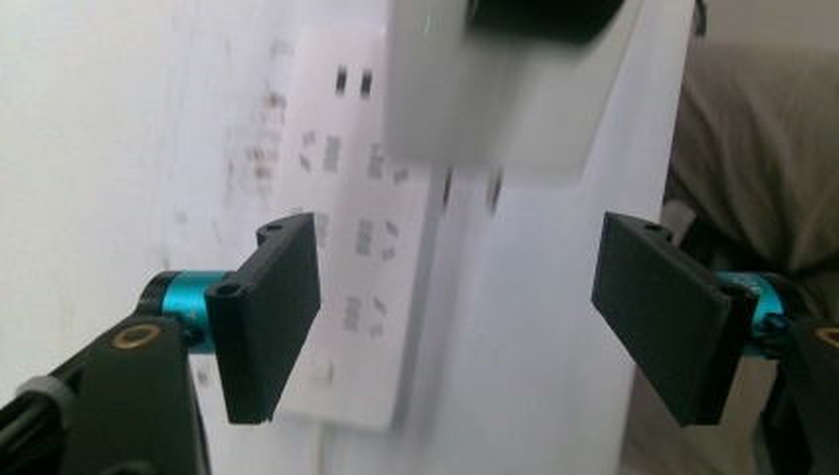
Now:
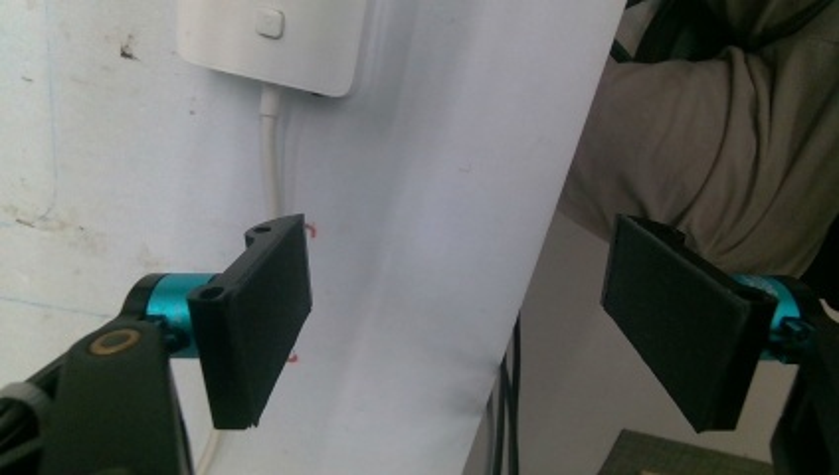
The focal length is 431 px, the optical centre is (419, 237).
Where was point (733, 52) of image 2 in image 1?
hidden
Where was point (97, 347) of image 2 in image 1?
on the gripper
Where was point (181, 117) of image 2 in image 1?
[240, 431]
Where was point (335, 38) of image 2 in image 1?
[376, 381]
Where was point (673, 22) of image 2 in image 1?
[703, 248]
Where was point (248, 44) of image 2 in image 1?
[301, 389]
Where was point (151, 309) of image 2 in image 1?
on the gripper
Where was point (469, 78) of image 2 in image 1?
[503, 390]
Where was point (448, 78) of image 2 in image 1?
[482, 391]
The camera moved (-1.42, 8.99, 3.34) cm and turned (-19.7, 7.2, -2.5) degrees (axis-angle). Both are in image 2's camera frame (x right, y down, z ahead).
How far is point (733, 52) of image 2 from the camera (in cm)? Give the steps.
In image 1: hidden, so can't triangulate
Depth by eye: about 40.3 cm
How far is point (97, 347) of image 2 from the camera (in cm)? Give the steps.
In image 1: it moves with the camera, so can't triangulate
Depth by eye: about 6.4 cm
